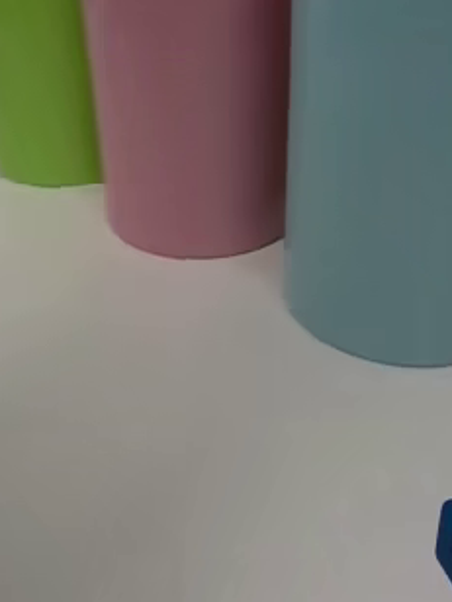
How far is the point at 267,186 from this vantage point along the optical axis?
540 mm

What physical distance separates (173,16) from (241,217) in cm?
14.8

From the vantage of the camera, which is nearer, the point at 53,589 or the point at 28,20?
the point at 53,589

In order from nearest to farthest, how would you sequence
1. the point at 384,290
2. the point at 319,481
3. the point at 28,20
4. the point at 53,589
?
1. the point at 53,589
2. the point at 319,481
3. the point at 384,290
4. the point at 28,20

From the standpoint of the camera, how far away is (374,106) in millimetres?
379

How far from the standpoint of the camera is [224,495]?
0.379 m

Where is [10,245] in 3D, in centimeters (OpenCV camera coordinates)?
(-16.4, -4.2, 57.6)

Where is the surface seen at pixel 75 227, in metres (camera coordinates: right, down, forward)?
(-0.119, -0.057, 0.599)

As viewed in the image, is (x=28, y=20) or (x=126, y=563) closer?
(x=126, y=563)

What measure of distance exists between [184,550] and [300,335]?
0.176 meters

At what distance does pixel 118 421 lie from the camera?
1.378ft

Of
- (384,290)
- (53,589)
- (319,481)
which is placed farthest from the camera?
(384,290)

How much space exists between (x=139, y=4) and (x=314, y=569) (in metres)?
0.328

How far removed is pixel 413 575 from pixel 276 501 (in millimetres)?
70

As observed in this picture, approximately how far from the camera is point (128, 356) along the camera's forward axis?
466 millimetres

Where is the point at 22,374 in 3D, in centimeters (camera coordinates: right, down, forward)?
(-12.2, 4.4, 45.2)

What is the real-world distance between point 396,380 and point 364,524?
109 mm

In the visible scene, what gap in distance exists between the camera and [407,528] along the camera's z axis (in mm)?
365

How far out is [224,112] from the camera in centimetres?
49.3

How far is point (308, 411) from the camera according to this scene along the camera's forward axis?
1.406 ft

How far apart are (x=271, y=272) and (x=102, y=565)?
10.21 inches

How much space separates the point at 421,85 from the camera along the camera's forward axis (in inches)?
14.29

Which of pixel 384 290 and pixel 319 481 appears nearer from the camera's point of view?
pixel 319 481
